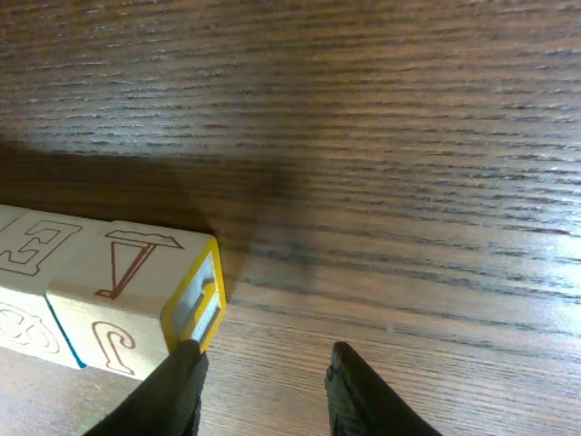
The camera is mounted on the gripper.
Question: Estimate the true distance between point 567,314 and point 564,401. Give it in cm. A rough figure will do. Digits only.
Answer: 3

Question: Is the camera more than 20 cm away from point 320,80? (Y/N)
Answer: N.

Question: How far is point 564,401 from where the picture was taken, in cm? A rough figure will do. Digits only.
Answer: 11

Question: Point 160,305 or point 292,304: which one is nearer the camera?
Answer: point 160,305

